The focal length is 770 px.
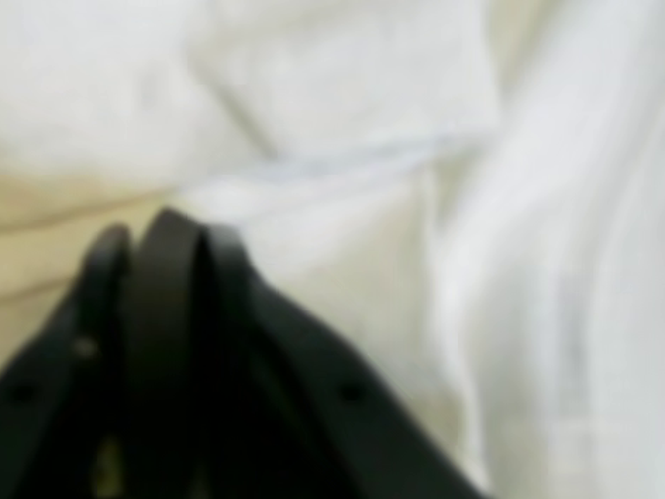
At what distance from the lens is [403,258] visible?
0.434ft

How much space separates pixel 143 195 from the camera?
129 mm

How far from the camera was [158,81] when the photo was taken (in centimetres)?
13.1

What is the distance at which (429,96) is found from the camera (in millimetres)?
134

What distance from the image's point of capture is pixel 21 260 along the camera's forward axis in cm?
12.4

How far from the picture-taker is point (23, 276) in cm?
12.4
